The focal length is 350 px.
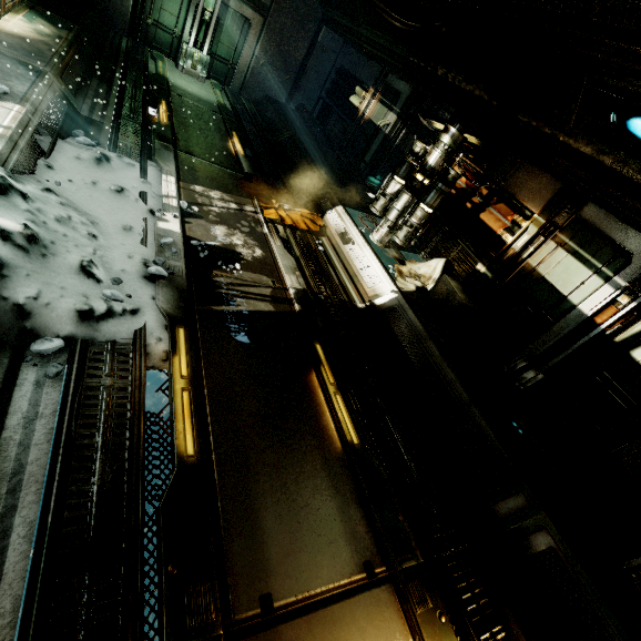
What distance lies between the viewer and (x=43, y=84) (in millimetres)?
5000

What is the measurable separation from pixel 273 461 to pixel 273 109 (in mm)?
12142

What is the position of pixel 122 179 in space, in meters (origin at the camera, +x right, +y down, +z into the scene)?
(-2.86, -2.05, 5.04)

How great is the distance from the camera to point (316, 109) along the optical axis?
527 inches

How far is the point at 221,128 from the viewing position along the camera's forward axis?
29.3ft

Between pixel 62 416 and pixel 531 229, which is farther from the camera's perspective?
pixel 531 229

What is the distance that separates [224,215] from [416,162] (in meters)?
3.77

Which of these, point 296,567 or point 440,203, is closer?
point 296,567

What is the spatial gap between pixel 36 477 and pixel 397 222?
6.47 m

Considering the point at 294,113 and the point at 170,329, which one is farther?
the point at 294,113

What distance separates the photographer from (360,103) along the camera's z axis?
11136 mm

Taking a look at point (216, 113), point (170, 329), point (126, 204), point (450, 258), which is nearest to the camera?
point (170, 329)

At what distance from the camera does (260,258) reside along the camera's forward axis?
215 inches

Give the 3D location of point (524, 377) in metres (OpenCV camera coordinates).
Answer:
(3.20, 0.89, 5.65)

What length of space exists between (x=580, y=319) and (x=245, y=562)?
5.41 meters

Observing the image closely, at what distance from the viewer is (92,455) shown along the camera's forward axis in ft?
8.28

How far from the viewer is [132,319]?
11.2 ft

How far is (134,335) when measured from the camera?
3335 millimetres

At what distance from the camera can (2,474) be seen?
2.20 meters

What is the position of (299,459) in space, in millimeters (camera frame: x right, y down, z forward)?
(-195, 1295, 3350)

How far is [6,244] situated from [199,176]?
13.4 feet

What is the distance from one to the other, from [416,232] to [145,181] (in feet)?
15.1

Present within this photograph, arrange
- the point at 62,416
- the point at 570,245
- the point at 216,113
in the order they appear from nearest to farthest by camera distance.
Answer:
the point at 62,416 → the point at 570,245 → the point at 216,113
